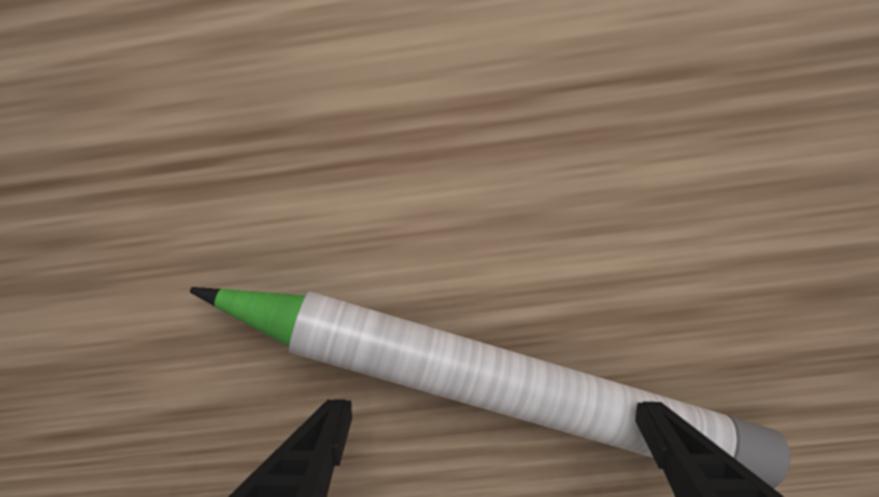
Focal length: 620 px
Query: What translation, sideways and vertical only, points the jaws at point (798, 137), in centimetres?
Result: 6.5 centimetres to the right and 6.1 centimetres up
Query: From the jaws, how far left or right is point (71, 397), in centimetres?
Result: 11.0 centimetres to the left
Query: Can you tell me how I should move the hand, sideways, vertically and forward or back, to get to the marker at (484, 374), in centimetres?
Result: 0.2 centimetres to the left, 0.9 centimetres up and 0.1 centimetres forward
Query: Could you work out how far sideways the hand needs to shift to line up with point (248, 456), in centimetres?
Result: 6.5 centimetres to the left
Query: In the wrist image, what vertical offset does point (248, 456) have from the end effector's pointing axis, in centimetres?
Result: 2.6 centimetres down
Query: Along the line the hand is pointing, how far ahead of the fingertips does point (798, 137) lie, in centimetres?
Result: 1.2 centimetres
